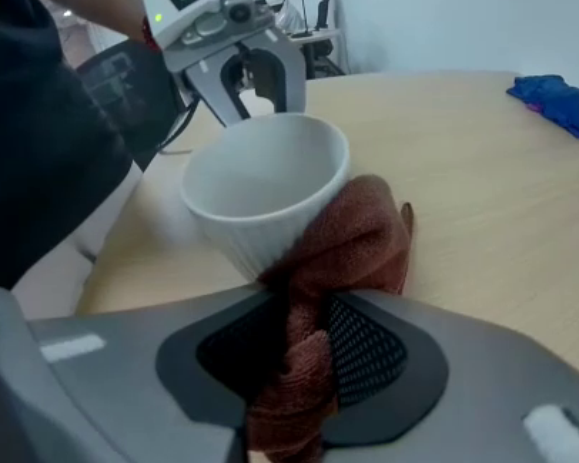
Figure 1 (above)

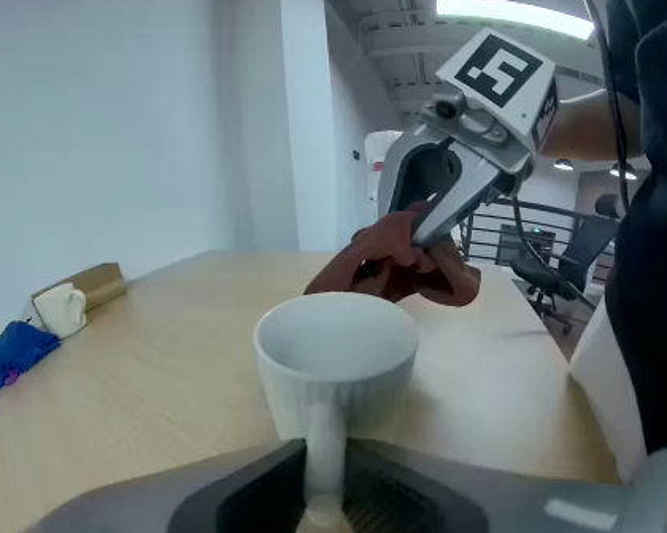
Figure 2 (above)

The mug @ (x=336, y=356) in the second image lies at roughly 14.1 centimetres from the camera.
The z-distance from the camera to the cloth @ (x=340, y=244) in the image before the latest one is 10.6 centimetres.
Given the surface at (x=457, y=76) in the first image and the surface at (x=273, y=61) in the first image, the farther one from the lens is the surface at (x=457, y=76) in the first image.
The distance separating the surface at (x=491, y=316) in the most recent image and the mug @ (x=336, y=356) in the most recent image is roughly 29.6 centimetres.
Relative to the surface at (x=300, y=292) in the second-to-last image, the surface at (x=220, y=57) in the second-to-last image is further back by 2.9 centimetres.
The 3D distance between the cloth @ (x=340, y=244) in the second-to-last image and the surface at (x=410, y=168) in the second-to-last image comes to 17.6 centimetres.
